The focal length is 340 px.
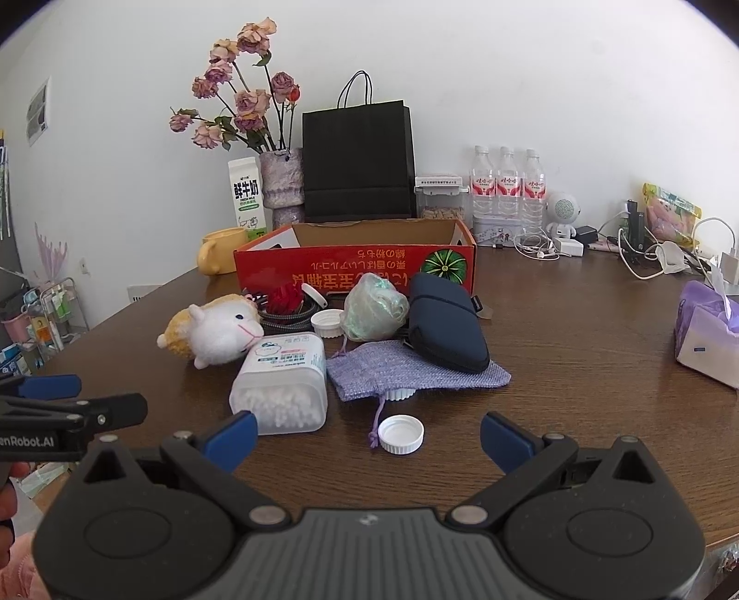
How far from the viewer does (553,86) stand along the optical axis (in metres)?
0.59

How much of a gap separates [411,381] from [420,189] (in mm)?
558

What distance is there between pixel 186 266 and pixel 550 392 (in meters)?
1.20

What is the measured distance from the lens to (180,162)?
3.015 ft

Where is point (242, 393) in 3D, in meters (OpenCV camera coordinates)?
(-0.087, 0.040, 0.220)

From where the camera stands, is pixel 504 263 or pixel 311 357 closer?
pixel 311 357

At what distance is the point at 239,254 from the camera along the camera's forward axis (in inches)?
17.67

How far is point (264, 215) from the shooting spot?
2.702 feet

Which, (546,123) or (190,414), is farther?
(546,123)

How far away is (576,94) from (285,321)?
2.819ft

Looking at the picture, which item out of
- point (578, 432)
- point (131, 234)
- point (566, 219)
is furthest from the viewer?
point (131, 234)

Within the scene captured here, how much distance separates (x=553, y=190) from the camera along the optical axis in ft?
2.29

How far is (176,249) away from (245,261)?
837 mm

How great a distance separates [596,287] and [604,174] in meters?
0.44

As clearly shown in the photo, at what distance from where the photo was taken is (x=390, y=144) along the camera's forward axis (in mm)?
670

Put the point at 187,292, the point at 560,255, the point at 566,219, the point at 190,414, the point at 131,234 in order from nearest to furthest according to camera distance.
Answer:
the point at 190,414
the point at 187,292
the point at 560,255
the point at 566,219
the point at 131,234

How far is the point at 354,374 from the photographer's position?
0.26 m

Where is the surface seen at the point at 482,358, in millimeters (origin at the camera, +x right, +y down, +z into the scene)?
(92, 20, 272)

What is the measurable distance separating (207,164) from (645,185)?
1.26 meters

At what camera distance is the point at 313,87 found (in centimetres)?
73.4

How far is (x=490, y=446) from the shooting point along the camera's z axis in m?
0.11

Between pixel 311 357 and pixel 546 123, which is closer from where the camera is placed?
pixel 311 357

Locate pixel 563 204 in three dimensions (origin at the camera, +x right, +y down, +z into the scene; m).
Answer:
(0.448, -0.298, 0.665)
